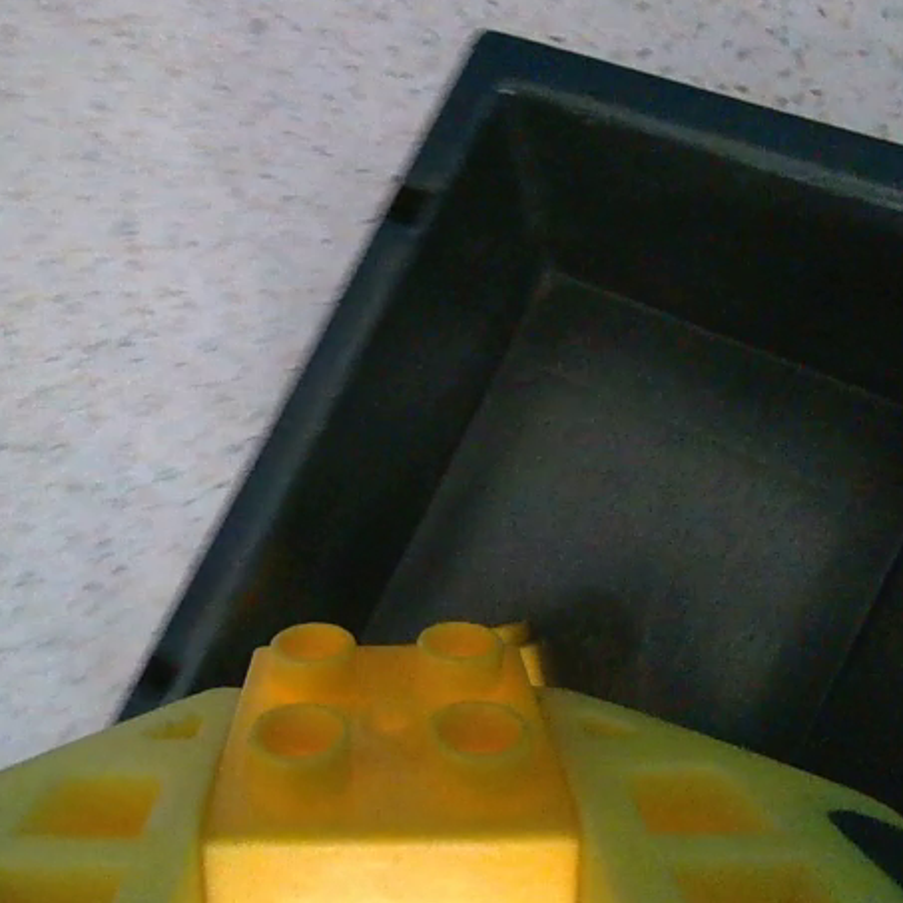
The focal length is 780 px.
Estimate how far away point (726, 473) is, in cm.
18.0
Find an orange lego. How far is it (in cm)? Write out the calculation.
Position in the image: (389, 776)
Endpoints: (220, 766), (561, 766)
Span in pixels = 561 - 220 = 341 px
Physical span ≈ 3.1 cm
Depth = focal length · physical span / span in pixels = 780 · 3.1 / 341 = 7.1 cm
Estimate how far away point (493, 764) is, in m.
0.068
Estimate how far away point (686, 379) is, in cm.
18.6
